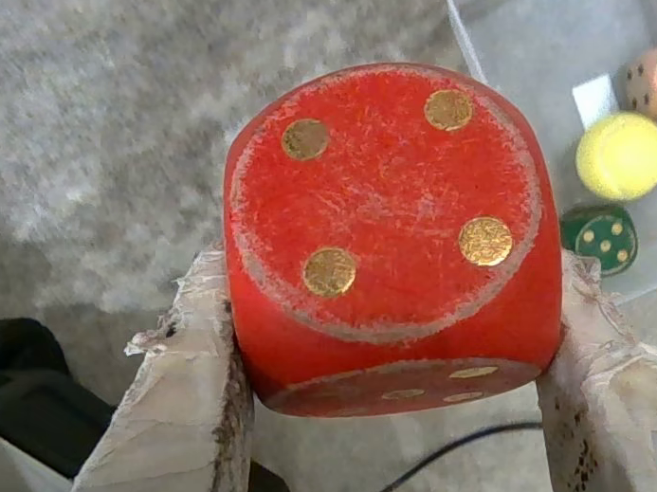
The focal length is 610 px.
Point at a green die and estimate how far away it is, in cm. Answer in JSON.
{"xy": [596, 227], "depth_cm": 45.5}
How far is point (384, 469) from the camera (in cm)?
57.2
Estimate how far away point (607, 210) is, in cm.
46.0
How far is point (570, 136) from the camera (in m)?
0.488
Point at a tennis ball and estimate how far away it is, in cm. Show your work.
Position in the image: (622, 146)
Edge pixels: (622, 113), (622, 200)
Size in pixels = 200 − 113 = 87 px
True size ≈ 6.3 cm
Distance = focal length × true size ÷ size in pixels = 610 × 6.3 ÷ 87 = 44.2 cm
